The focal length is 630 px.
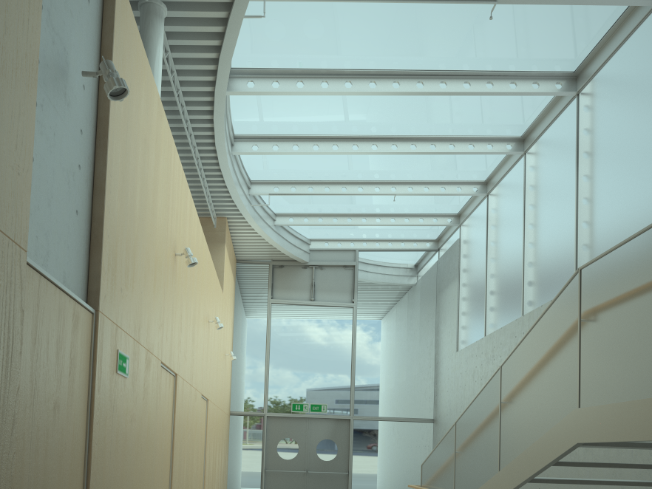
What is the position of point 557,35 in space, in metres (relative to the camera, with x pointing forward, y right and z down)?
(8.12, 2.65, -2.28)

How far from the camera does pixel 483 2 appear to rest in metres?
7.10

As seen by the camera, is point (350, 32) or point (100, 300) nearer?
point (100, 300)

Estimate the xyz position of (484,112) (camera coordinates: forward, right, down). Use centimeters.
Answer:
(975, 224, -178)

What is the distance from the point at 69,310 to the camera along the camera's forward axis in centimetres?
320

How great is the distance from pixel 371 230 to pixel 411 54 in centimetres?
656

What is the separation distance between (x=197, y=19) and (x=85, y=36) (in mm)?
3169

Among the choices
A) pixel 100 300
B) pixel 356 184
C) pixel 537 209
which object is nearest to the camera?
pixel 100 300

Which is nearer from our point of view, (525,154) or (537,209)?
(537,209)

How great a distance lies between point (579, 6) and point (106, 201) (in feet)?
19.4

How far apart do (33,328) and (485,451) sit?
185 inches

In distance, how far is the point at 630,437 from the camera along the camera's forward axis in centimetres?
358

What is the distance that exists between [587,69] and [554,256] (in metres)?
2.25

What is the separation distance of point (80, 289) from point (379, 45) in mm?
5581

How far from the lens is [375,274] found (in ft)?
49.5

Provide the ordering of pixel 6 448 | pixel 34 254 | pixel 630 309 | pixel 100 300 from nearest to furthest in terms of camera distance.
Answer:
pixel 6 448 < pixel 34 254 < pixel 100 300 < pixel 630 309

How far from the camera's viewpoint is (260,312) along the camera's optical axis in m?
14.6

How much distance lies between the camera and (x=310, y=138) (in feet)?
33.7

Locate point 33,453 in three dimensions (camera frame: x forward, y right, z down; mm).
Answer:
(2614, -1288, 891)

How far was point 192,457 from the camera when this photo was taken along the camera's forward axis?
7506mm

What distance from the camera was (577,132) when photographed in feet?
28.6

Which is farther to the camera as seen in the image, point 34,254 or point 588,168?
point 588,168

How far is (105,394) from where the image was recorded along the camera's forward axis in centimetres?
367
